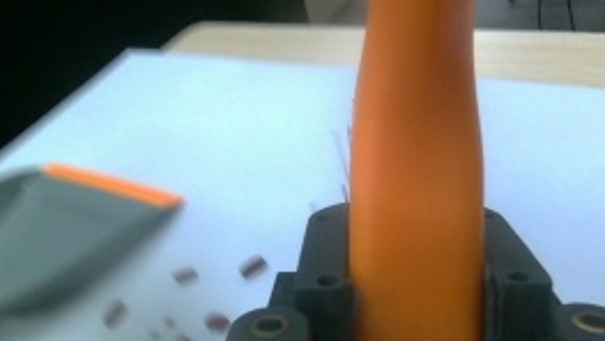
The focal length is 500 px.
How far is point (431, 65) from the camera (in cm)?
8.3
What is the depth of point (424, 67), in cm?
8.3
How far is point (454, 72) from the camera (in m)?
0.084
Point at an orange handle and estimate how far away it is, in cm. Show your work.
Pixel: (415, 171)
Edge pixels: (353, 213), (481, 214)
Size in pixels = √((481 - 353)² + (214 - 213)²) = 128 px
Physical size ≈ 2.1 cm
Depth = focal length × physical size / size in pixels = 500 × 2.1 / 128 = 8.2 cm
